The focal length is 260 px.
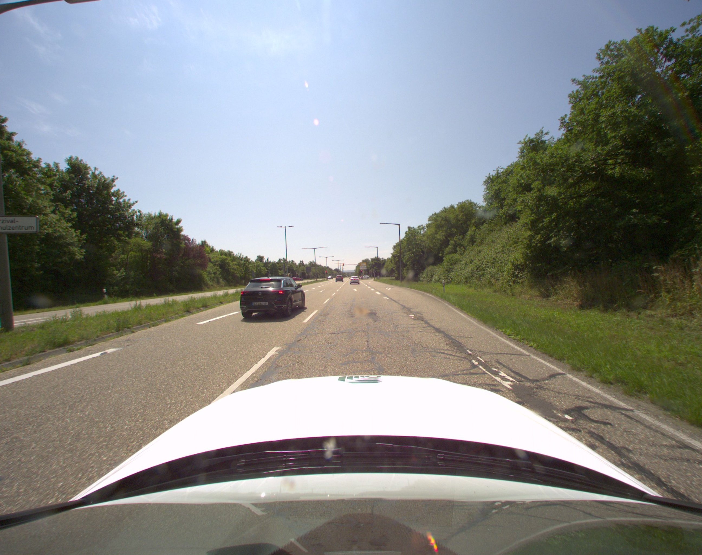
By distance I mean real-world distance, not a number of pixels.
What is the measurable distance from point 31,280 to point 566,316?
32.9 m

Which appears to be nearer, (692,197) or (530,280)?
(692,197)

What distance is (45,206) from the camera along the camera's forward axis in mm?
18493

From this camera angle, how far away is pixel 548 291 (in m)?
13.5

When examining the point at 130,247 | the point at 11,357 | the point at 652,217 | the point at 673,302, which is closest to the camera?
the point at 11,357

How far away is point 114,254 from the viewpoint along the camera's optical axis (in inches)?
1246

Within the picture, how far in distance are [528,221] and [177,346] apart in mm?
13941

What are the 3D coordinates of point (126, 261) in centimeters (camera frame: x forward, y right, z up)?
(2852, -2488, 149)

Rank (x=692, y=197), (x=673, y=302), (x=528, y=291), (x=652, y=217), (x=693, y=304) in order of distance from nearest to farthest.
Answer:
(x=693, y=304)
(x=673, y=302)
(x=652, y=217)
(x=692, y=197)
(x=528, y=291)

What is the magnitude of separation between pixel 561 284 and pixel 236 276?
55357mm

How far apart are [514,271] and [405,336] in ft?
47.1

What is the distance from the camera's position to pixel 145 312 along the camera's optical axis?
419 inches

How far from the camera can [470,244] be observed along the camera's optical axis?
3393 centimetres

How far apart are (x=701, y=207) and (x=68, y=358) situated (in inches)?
687

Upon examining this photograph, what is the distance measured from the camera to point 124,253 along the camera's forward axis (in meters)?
29.9

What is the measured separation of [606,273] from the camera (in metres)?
10.2

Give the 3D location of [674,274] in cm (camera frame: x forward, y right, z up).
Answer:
(765, 927, 5)

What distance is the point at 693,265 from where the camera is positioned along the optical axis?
7.56 metres

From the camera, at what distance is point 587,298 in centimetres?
1080

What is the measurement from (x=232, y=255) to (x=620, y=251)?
6105 centimetres

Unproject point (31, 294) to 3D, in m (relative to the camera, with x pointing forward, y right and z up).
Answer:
(19.51, -24.08, -1.34)

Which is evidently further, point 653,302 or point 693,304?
point 653,302

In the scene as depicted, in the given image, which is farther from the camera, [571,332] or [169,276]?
[169,276]
